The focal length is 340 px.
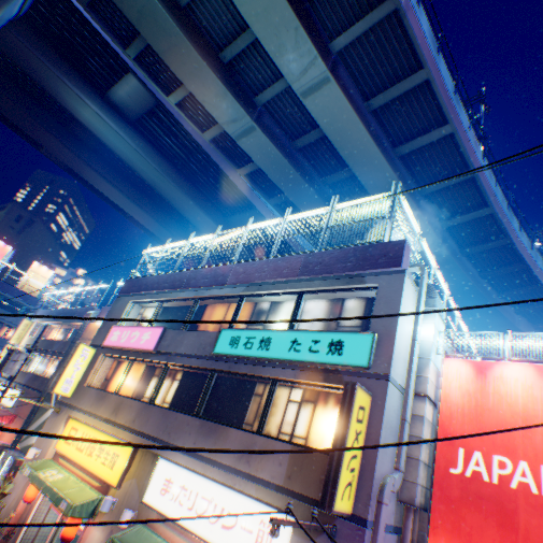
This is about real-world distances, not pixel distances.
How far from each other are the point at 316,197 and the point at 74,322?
2205 centimetres

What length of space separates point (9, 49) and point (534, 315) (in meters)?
45.9

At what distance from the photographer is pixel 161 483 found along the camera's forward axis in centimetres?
1020

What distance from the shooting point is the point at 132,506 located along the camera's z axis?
1055 centimetres

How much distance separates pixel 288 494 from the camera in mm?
7696

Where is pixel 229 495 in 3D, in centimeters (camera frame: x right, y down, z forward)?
(-109, 586, 867)

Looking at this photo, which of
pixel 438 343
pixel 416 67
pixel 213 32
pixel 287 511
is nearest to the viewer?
pixel 287 511

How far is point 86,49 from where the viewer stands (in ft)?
78.2

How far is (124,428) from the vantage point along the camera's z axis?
12560mm

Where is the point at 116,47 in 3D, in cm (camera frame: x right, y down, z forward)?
(-987, -1418, 2293)

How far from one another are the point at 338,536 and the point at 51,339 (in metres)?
30.6

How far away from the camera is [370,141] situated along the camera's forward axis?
1951 cm

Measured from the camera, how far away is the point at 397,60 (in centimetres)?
1747

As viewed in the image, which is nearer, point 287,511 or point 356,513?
point 287,511

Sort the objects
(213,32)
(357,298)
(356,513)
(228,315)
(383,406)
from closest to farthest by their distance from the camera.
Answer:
(356,513)
(383,406)
(357,298)
(228,315)
(213,32)

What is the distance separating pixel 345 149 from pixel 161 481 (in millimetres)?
18601

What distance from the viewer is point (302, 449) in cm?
365

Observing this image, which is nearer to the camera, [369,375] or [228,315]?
[369,375]

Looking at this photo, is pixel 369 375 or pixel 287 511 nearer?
pixel 287 511

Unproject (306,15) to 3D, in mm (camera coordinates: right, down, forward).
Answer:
(1621, -11521, 16280)

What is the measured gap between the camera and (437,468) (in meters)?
7.66

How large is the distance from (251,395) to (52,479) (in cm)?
881

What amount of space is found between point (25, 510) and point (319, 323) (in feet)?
48.0
